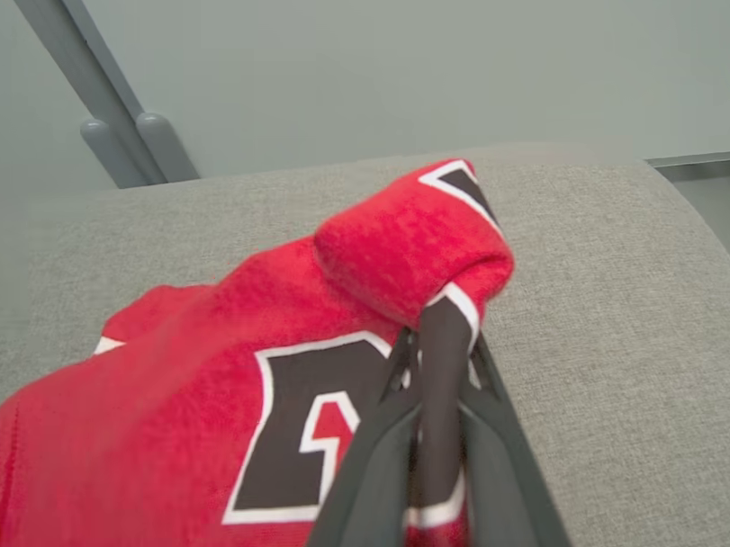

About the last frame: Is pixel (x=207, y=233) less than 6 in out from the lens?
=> nope
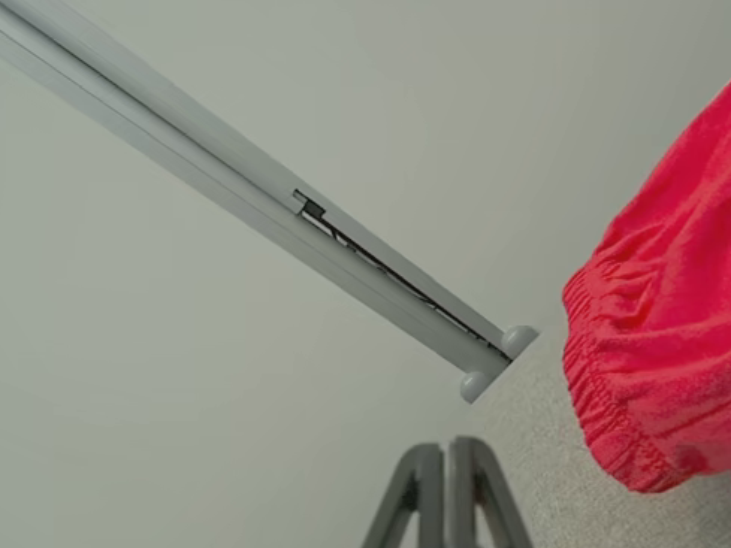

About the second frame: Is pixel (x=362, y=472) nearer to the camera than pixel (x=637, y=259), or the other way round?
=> pixel (x=637, y=259)
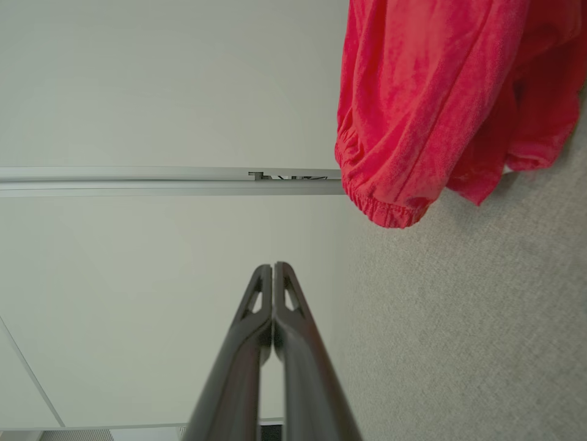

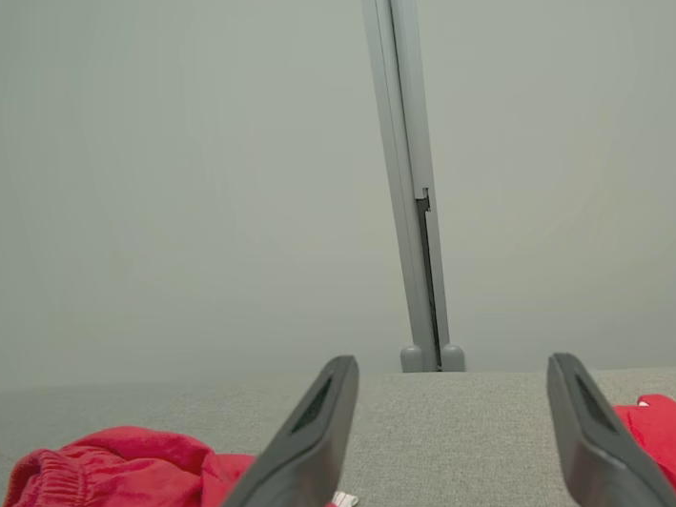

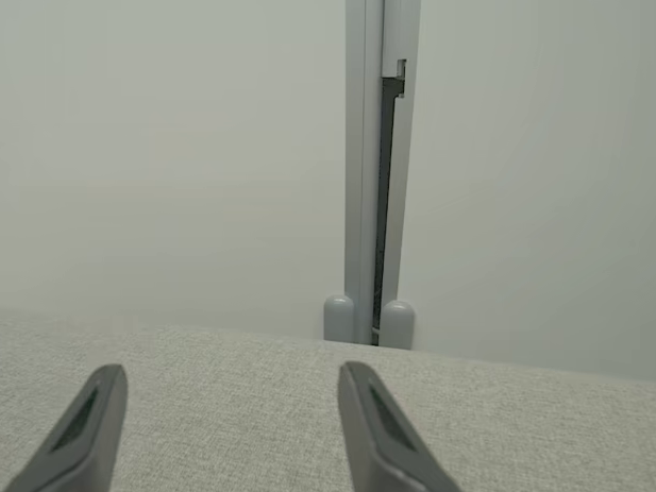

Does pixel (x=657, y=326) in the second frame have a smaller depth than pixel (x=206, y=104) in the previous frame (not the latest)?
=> yep
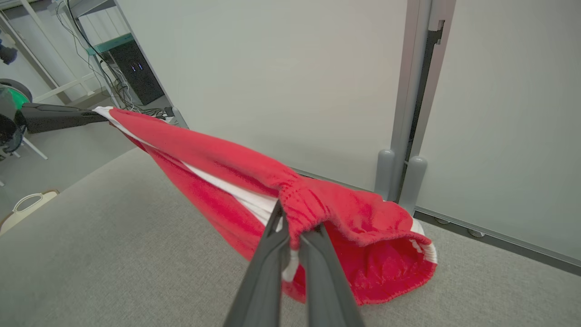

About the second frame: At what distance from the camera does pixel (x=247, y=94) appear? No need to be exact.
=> about 29 in
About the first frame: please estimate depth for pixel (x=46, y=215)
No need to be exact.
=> about 12 in
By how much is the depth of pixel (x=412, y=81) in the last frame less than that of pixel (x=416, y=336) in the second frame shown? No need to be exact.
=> 15 in
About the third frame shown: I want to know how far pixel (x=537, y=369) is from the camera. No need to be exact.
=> about 5 in
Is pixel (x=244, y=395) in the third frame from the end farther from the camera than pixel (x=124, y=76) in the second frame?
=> nope
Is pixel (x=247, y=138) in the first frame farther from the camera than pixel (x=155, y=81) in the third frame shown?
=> yep
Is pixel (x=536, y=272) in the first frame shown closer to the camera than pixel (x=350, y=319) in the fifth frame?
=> yep
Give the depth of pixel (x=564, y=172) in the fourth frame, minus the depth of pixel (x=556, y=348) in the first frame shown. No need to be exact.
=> 18 in
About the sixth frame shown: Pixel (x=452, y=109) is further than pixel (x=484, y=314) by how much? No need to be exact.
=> about 9 in
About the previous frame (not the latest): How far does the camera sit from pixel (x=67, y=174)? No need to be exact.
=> about 28 in
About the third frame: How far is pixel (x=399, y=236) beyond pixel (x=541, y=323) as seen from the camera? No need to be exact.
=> about 5 in
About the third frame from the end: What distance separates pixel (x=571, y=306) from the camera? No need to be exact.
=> about 27 in
